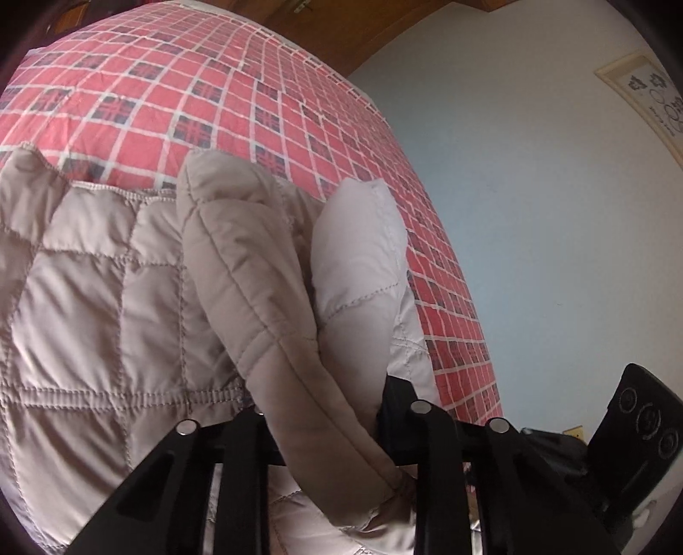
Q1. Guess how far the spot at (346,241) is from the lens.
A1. Approx. 11.9 centimetres.

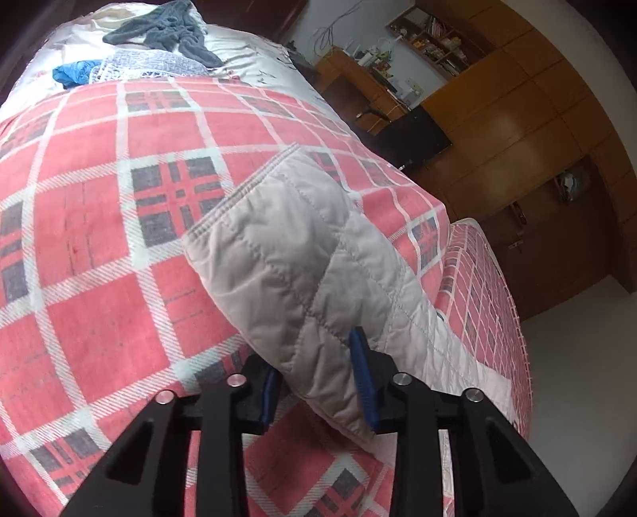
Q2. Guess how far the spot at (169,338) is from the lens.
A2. Approx. 7.8 centimetres.

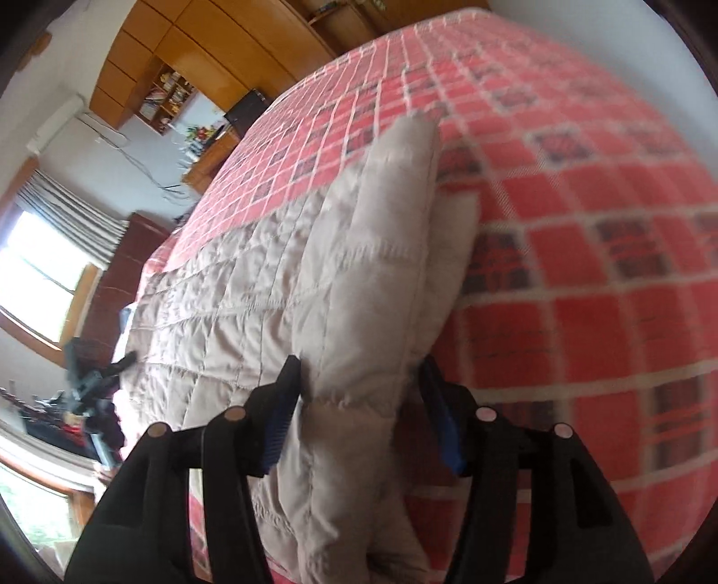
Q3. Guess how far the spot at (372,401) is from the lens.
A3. Approx. 10.4 centimetres.

